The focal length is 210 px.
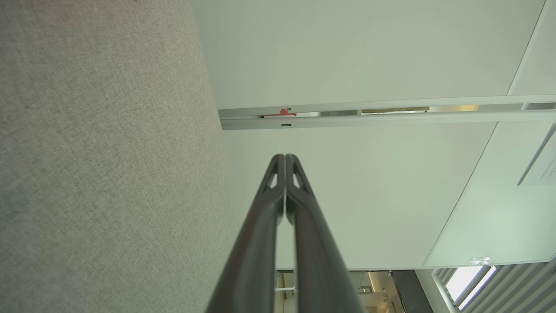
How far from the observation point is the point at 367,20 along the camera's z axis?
22.74 inches

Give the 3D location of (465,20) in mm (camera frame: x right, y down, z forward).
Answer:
(522, -358, 565)

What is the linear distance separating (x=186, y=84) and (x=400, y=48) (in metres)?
0.619

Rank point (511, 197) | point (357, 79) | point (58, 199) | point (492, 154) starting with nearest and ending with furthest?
point (58, 199) < point (357, 79) < point (492, 154) < point (511, 197)

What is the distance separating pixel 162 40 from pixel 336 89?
0.557 m

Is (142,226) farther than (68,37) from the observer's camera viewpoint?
Yes

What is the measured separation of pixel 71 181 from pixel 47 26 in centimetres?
9.7

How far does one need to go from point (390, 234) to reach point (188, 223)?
3.468ft

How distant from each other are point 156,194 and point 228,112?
22.08 inches

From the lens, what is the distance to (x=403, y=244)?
1059 millimetres

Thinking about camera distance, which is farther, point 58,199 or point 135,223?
point 135,223

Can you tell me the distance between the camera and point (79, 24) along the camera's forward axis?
138mm

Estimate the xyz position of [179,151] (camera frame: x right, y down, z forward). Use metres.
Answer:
(-0.120, 0.003, 0.255)

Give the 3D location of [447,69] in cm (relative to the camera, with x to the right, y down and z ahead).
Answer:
(52.0, -24.4, 63.6)

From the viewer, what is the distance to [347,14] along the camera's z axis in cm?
57.3

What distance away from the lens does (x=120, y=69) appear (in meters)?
0.173

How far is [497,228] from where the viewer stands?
99.4 centimetres

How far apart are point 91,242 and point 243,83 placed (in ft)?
2.000

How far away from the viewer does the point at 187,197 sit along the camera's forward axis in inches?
10.62

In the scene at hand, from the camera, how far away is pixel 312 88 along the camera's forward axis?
0.685m

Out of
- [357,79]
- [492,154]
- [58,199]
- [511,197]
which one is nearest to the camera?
[58,199]

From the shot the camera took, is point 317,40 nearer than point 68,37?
No

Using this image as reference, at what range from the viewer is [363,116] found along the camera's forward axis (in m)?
0.729
